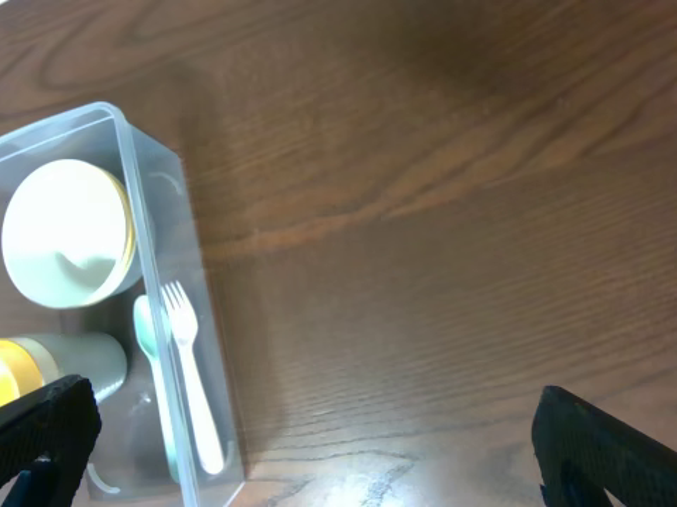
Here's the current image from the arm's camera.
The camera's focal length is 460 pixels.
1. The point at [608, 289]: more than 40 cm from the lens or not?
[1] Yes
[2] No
2
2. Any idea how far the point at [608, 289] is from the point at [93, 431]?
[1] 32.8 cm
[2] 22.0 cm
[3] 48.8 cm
1
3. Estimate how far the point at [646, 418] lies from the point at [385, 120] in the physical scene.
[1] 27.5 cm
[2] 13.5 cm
1
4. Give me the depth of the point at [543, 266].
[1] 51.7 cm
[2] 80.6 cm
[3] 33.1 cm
3
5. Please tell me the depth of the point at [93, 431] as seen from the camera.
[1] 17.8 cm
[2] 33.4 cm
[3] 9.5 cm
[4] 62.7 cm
3
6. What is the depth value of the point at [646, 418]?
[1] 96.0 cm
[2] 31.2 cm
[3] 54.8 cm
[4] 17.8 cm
2
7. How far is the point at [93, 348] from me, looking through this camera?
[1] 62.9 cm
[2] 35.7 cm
2
